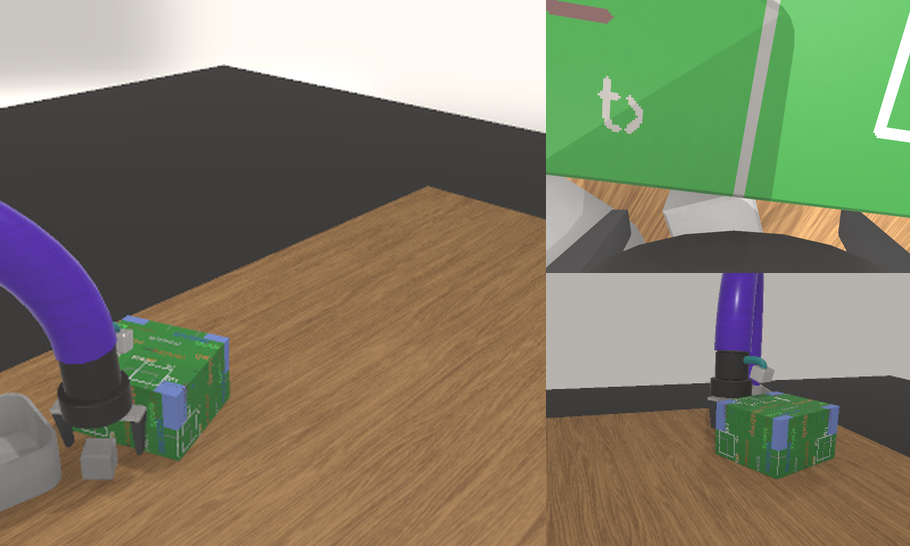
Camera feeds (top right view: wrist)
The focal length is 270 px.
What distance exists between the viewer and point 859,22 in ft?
0.090

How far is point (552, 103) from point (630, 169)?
1.1cm

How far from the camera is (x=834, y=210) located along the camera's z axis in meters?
0.142

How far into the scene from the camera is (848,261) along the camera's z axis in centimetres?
3.6

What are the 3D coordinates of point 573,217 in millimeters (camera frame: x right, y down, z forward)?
(-66, 34, 115)

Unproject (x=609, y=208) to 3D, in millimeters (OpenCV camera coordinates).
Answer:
(-59, 36, 134)

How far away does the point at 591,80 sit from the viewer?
0.092ft

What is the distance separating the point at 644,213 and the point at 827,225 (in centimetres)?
9.6

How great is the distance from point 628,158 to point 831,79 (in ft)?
0.079

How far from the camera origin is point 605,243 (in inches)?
3.42

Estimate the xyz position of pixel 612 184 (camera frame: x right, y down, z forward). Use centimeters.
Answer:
(-5.7, 2.4, 13.3)

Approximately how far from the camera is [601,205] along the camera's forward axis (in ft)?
0.434

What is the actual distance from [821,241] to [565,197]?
0.425 feet

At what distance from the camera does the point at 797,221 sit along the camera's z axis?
0.468ft

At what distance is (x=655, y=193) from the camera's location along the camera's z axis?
0.443ft

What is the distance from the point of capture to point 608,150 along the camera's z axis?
30 millimetres
